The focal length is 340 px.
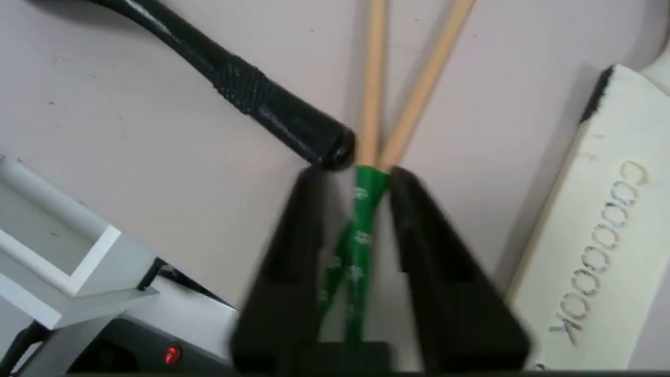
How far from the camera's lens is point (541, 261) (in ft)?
0.403

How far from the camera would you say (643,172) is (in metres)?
0.127

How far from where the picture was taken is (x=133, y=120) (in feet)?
0.435

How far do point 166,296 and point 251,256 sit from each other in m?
0.614

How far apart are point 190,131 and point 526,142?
0.133m

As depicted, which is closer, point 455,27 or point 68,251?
point 455,27

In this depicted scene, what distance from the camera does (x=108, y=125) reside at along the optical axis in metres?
0.133

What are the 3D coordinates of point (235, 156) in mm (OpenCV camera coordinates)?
(-36, -12, 130)

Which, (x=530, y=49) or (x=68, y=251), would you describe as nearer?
(x=530, y=49)

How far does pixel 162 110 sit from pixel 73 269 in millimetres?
377

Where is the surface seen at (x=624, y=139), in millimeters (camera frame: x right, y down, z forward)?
(112, -18, 129)

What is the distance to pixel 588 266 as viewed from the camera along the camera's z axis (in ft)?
0.399

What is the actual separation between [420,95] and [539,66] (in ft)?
0.175

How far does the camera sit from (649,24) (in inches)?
5.41

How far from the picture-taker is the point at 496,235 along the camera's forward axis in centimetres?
13.2

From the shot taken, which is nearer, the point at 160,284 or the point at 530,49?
the point at 530,49

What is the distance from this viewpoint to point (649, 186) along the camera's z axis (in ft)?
0.416

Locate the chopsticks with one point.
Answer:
[373,72]
